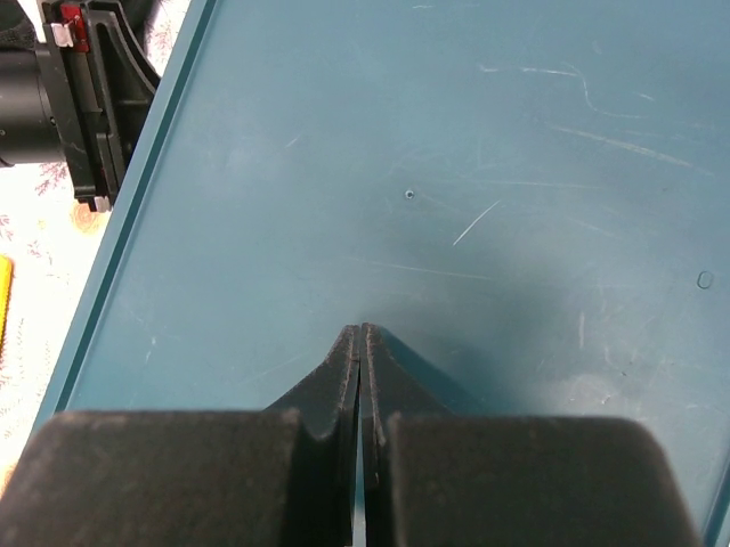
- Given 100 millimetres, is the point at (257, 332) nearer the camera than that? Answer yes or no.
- no
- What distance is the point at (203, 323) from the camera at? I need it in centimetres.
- 16.8 centimetres
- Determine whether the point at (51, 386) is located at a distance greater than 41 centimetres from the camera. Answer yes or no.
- no
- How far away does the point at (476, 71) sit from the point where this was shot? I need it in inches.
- 5.9 inches
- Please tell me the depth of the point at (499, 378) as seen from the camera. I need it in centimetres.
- 14.0 centimetres
